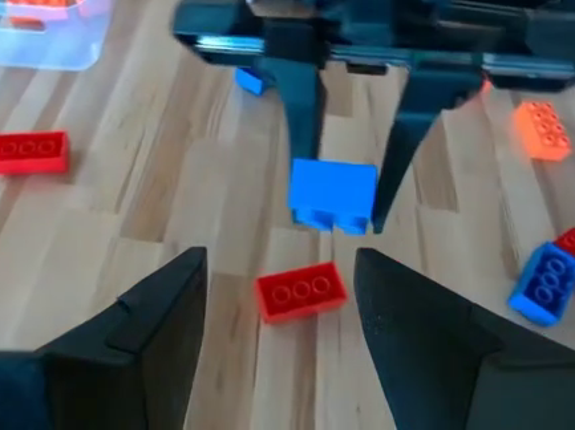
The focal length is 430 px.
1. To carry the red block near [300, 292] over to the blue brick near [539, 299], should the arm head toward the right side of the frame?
yes
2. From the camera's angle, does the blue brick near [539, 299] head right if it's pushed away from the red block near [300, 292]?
yes
